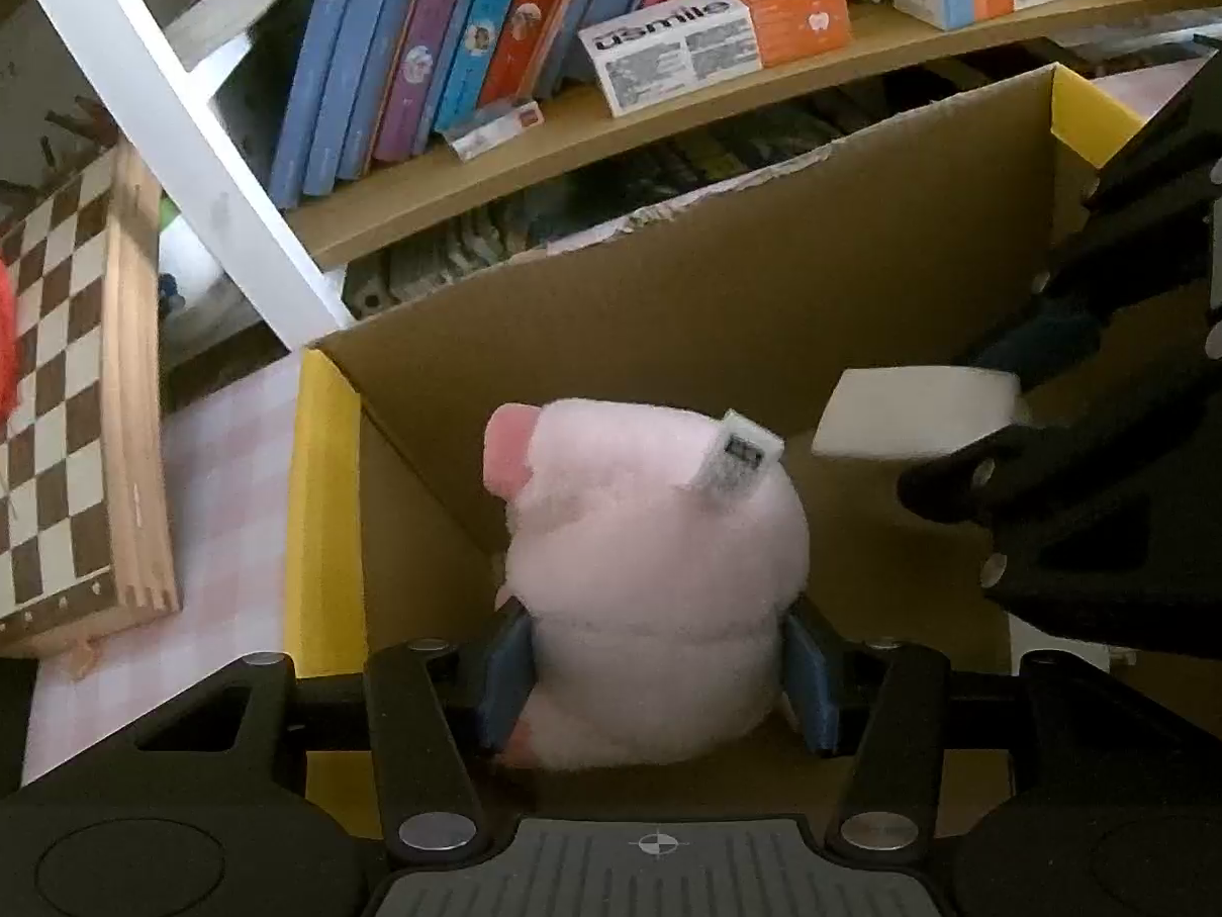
Which side edge of the frame is the pink checked cloth seen at (x=224, y=457) farthest from: left or right?
right
To grab the chessboard seen at (x=68, y=398), should the gripper move toward the left or right side of the image?
left
